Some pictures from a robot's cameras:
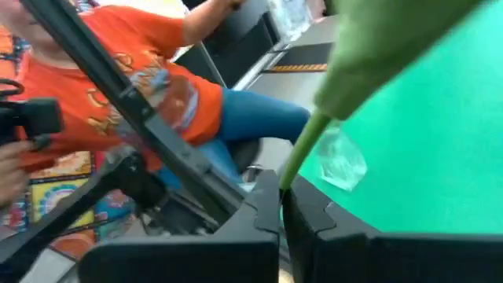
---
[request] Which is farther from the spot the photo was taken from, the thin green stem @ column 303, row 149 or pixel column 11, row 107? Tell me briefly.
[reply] Pixel column 11, row 107.
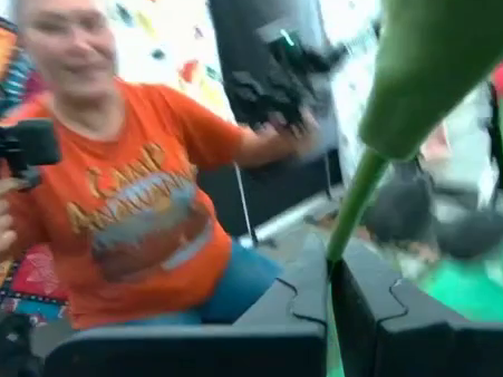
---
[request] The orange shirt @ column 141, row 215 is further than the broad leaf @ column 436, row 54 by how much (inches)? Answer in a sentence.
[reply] That's about 24.8 inches.
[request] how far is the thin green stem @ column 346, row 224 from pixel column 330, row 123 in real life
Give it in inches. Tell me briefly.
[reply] About 115.9 inches, straight-line.
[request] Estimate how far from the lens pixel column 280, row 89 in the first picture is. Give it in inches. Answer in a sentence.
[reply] It's 93.8 inches away.
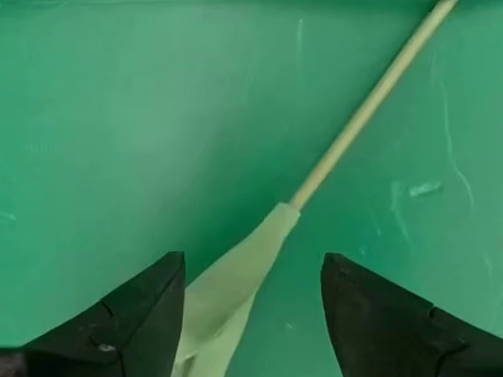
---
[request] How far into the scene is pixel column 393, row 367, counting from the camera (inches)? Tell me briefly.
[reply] 2.9 inches or so.
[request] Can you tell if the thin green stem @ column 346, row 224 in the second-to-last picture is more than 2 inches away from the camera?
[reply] Yep.
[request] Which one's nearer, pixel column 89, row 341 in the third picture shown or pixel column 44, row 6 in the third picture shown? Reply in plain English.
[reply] Pixel column 89, row 341 in the third picture shown, I think.
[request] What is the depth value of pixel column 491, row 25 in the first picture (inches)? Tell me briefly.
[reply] 21.7 inches.
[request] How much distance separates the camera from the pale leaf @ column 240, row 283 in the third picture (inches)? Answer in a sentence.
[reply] Its depth is about 5.1 inches.
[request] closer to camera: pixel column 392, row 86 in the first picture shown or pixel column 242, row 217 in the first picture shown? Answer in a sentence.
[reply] The nearer one is pixel column 242, row 217 in the first picture shown.
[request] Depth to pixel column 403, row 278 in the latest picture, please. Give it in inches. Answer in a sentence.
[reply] That's 5.6 inches.
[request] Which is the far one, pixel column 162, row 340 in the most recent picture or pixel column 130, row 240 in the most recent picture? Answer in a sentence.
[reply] The farther one is pixel column 130, row 240 in the most recent picture.
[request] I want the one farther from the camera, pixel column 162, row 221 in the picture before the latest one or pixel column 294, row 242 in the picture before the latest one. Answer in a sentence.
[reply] Pixel column 294, row 242 in the picture before the latest one is the more distant one.
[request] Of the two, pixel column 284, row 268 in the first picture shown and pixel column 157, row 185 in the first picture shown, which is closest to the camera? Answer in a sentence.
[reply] The nearer one is pixel column 284, row 268 in the first picture shown.
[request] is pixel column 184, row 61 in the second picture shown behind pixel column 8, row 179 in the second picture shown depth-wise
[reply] Yep.
